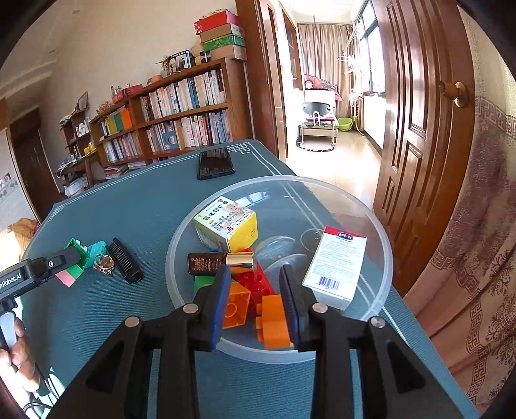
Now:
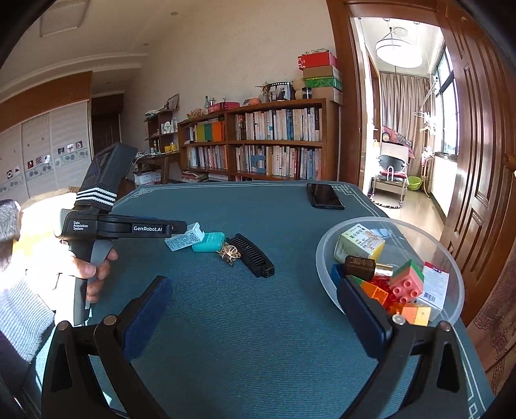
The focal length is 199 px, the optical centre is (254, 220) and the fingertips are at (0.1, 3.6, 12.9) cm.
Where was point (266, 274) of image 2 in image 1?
[134, 279]
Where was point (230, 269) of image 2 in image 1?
[108, 280]
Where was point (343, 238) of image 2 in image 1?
[197, 223]
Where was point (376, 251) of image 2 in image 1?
[241, 230]
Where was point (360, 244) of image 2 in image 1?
[214, 227]
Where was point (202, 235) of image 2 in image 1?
[86, 250]
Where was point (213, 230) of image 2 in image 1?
[97, 240]
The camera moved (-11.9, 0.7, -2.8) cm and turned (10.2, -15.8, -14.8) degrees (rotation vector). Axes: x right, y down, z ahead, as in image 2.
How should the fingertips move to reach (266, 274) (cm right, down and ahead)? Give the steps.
Match in image 1: (134, 279)
Lens distortion: too large to triangulate
Estimated depth: about 24.6 cm
Right of the camera = (x - centre x) * depth / focal length = (266 - 254) * 24.6 / 199 = 1.5 cm
Down from the camera = (y - centre y) * depth / focal length = (274 - 220) * 24.6 / 199 = 6.7 cm
From the fingertips = (right, down, depth) - fingertips = (1.5, 6.7, 24.6) - (0.1, 3.6, 12.9) = (1.4, 3.1, 11.7) cm
Would the fingertips close on that exact spot? no
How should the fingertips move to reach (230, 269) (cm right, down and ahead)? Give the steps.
Match in image 1: (108, 280)
Lens distortion: too large to triangulate
Estimated depth: about 26.9 cm
Right of the camera: about -3.4 cm
Down from the camera: about 6.7 cm
From the fingertips = (right, down, depth) - fingertips = (-3.4, 6.7, 26.9) - (0.1, 3.6, 12.9) = (-3.5, 3.1, 14.0) cm
Would the fingertips close on that exact spot? no
